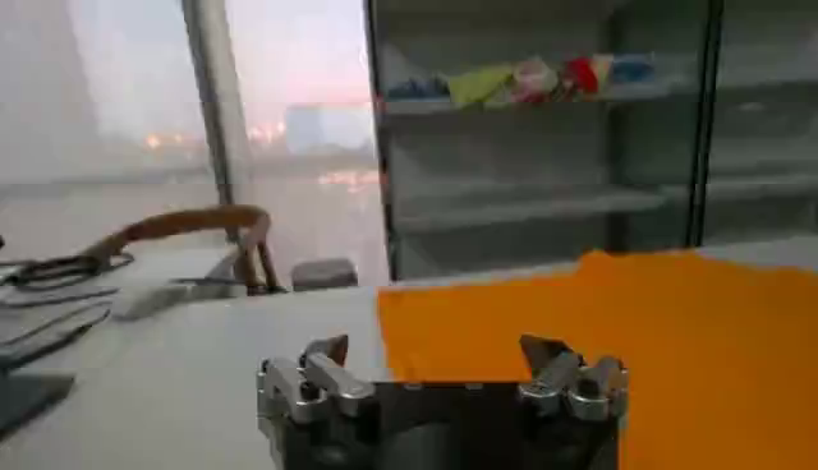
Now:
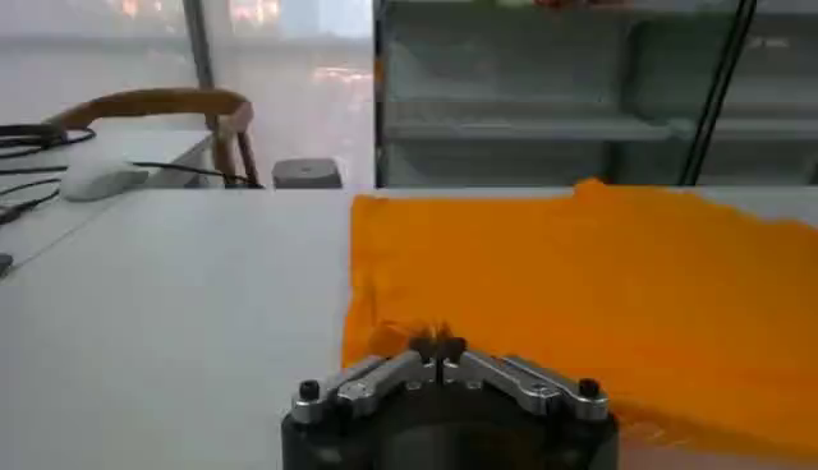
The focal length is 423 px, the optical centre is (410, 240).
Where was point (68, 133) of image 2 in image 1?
[110, 260]
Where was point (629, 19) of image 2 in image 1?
[606, 105]
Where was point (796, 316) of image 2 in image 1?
[813, 361]
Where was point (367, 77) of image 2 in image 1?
[372, 181]
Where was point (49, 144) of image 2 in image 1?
[95, 272]
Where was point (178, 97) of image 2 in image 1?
[203, 217]
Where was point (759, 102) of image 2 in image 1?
[743, 163]
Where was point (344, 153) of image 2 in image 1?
[357, 251]
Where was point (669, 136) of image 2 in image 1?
[664, 202]
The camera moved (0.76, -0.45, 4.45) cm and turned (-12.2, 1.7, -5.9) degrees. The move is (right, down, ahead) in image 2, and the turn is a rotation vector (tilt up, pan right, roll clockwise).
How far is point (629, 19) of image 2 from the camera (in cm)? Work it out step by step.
Match in image 1: (606, 105)
Lens distortion: small
With the camera's turn undone = (606, 105) rotated by (12.2, -1.7, 5.9) degrees = (627, 23)
Parallax in y = 23 - 19 = 4 px, too small to triangulate
Estimated depth ≈ 148.1 cm
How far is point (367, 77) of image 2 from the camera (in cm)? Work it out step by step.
Match in image 1: (372, 181)
Lens distortion: small
With the camera's turn undone = (372, 181) rotated by (12.2, -1.7, 5.9) degrees = (368, 80)
Parallax in y = 80 - 77 = 3 px, too small to triangulate
Estimated depth ≈ 171.6 cm
